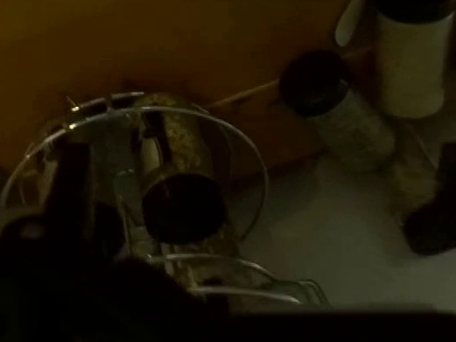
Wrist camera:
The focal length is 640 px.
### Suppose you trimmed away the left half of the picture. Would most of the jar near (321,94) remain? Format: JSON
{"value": "yes"}

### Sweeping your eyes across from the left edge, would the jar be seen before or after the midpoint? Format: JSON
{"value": "after"}

